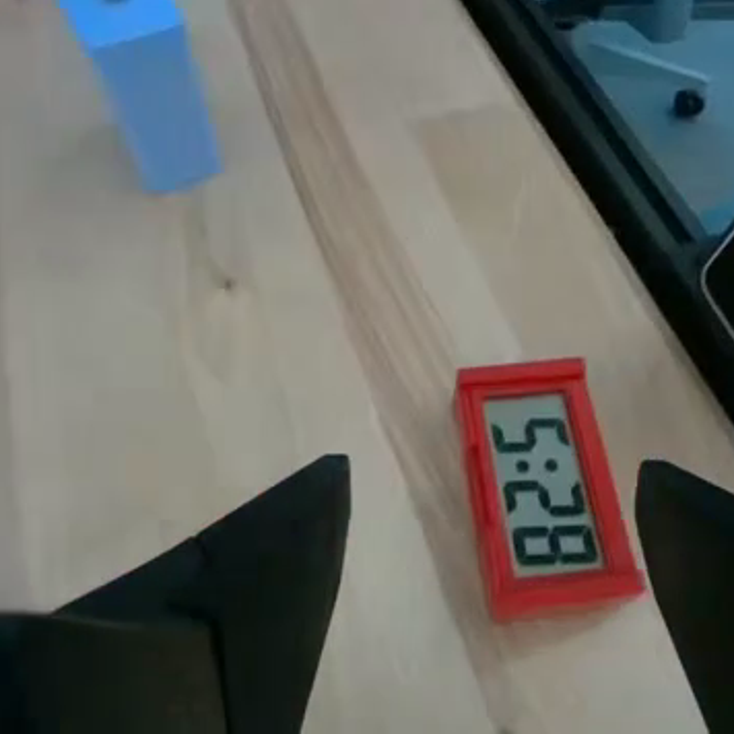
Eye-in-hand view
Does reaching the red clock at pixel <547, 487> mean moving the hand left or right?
right
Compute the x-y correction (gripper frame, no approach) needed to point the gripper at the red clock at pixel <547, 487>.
1.9 cm to the right, then 2.9 cm down
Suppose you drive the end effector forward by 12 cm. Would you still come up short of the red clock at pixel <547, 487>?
no
